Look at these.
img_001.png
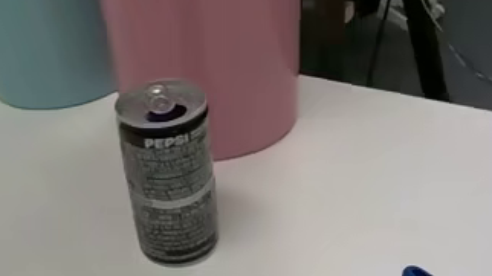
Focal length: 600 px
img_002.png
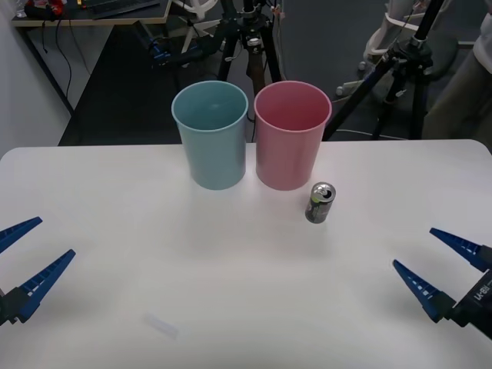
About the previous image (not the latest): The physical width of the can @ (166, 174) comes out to 0.050 m.
